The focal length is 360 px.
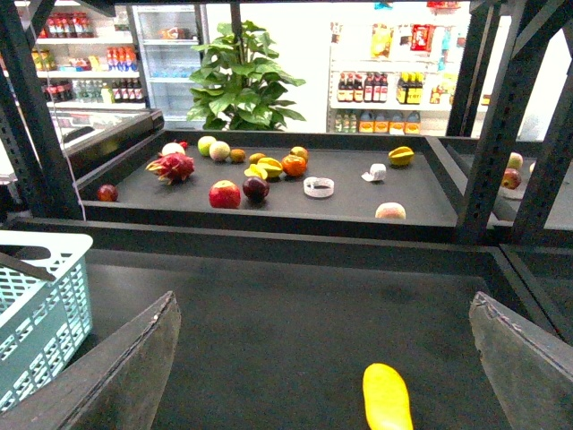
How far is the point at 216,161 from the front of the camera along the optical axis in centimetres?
144.3

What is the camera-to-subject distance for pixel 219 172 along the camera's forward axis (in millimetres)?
1348

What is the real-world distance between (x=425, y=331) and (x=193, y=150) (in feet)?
4.047

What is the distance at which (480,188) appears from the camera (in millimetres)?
743

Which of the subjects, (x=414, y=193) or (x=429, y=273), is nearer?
(x=429, y=273)

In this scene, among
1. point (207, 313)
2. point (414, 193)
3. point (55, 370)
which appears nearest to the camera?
point (55, 370)

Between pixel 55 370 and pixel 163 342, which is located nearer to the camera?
pixel 163 342

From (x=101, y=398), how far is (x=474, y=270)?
0.857m

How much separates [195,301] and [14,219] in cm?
55.1

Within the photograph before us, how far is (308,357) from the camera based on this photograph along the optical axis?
617mm

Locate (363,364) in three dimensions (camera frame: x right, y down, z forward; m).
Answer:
(0.129, 0.246, 0.603)

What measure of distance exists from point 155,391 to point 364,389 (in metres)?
0.526

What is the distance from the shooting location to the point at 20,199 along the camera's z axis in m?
0.945

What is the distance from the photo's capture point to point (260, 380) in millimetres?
581

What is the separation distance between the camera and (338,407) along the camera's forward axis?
21.14 inches

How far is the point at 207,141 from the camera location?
150.8 centimetres

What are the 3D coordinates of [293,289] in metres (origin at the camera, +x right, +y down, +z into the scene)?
(0.013, 0.151, 0.767)

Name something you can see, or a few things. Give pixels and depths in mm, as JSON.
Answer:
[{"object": "basket", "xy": [40, 308], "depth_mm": 503}, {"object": "mango", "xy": [387, 396], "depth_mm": 507}]
